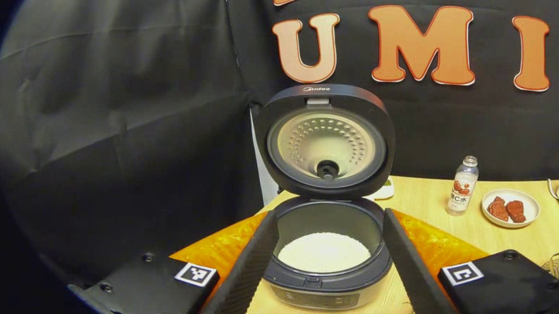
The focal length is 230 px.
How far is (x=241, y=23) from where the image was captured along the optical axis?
102.8 cm

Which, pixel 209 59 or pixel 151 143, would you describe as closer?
pixel 151 143

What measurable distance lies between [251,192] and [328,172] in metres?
1.08

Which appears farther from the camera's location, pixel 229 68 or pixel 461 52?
pixel 229 68

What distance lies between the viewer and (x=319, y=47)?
0.81m

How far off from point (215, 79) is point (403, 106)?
2.827 feet

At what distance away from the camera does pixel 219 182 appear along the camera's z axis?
1146 mm

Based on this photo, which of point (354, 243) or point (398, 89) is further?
point (398, 89)

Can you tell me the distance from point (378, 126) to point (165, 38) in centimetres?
92.0

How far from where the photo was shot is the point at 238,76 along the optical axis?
3.822 ft

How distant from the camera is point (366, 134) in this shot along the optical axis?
1.096 ft

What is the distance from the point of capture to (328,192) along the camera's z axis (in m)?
0.46

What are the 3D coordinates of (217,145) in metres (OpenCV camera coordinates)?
(-0.307, -0.053, 1.095)

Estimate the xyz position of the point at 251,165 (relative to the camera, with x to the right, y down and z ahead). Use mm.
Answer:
(-171, 64, 1386)

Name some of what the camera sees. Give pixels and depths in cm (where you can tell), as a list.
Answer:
- rice cooker (326, 275): 29.6 cm
- wire chopstick holder (556, 266)

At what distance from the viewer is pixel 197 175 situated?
1.00m

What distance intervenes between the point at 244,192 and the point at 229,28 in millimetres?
1082

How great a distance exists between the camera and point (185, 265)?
8.4 cm
